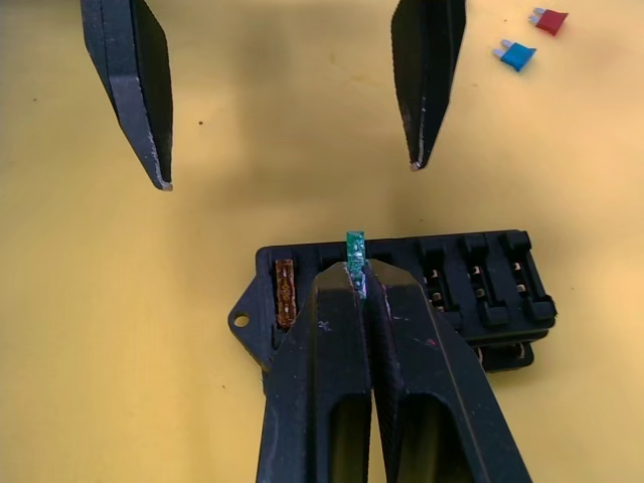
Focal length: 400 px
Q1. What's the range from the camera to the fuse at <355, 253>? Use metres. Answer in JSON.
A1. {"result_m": 0.103}

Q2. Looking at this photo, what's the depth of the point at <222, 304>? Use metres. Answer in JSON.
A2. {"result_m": 0.130}

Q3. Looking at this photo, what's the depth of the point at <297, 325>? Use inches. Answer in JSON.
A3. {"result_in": 2.8}

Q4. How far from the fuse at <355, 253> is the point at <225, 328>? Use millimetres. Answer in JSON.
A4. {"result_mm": 53}

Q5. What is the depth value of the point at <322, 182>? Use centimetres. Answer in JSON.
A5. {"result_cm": 15.5}

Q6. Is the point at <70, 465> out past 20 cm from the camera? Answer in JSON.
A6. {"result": false}

